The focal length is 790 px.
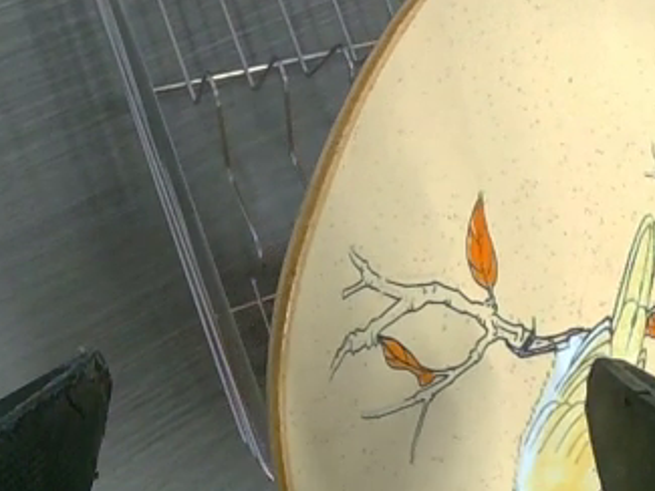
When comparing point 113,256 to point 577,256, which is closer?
point 577,256

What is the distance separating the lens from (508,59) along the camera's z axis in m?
0.171

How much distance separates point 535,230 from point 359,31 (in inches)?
11.34

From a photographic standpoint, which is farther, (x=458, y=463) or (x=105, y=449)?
(x=105, y=449)

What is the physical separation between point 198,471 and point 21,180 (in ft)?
0.520

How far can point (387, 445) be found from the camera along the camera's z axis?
0.516 ft

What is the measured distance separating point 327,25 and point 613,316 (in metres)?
0.283

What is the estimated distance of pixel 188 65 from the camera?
0.402 m

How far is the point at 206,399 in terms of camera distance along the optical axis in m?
0.386

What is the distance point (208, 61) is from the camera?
0.406 meters

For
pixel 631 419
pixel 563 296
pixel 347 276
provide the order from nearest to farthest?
1. pixel 631 419
2. pixel 347 276
3. pixel 563 296

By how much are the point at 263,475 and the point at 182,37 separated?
22.3cm

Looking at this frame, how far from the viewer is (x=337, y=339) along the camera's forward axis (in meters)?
0.148

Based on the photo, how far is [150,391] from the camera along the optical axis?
37.6cm

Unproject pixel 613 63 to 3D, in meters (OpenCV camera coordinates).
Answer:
(0.071, -0.045, 0.193)

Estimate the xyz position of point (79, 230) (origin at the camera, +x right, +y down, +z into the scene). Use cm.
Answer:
(-11.4, -0.7, 37.2)

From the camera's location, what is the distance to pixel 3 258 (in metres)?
0.357

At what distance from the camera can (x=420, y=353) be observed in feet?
0.531

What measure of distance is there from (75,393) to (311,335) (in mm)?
41

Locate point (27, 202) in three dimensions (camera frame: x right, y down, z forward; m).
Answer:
(-0.135, -0.019, 0.364)

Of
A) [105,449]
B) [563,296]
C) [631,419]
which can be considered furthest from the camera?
[105,449]

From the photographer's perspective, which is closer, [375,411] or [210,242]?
[375,411]

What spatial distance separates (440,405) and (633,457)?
0.052 metres
